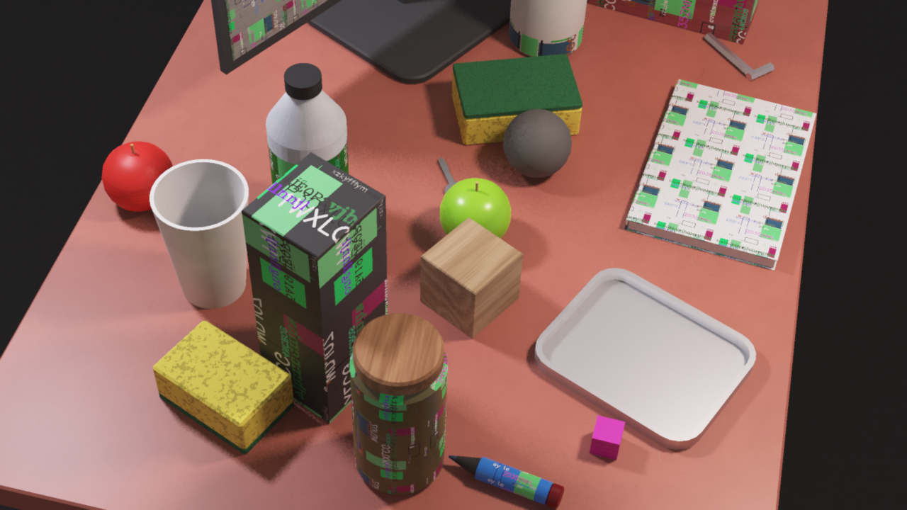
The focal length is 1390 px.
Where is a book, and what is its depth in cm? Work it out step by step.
Location: (723, 174)
Edges: (651, 153), (795, 192)
Size in pixels = sqrt((795 - 651)^2 + (192 - 153)^2) = 149 px
Real size: about 13.4 cm
Depth = focal length * real size / size in pixels = 1390 * 13.4 / 149 = 125.0 cm
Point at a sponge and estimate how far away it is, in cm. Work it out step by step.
Location: (512, 94)
Edges: (454, 104), (579, 93)
Size in pixels = sqrt((579 - 454)^2 + (104 - 93)^2) = 125 px
Real size: about 11.7 cm
Depth = focal length * real size / size in pixels = 1390 * 11.7 / 125 = 130.1 cm
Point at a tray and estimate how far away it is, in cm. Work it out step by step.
Location: (645, 358)
Edges: (566, 307), (725, 405)
Size in pixels = sqrt((725 - 566)^2 + (405 - 307)^2) = 187 px
Real size: about 15.5 cm
Depth = focal length * real size / size in pixels = 1390 * 15.5 / 187 = 115.2 cm
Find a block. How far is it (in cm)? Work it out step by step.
Location: (470, 277)
Edges: (441, 316), (498, 237)
Size in pixels = sqrt((498 - 441)^2 + (316 - 237)^2) = 97 px
Real size: about 8.2 cm
Depth = focal length * real size / size in pixels = 1390 * 8.2 / 97 = 117.5 cm
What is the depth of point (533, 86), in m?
1.295
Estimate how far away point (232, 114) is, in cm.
131.7
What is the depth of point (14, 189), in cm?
246.1
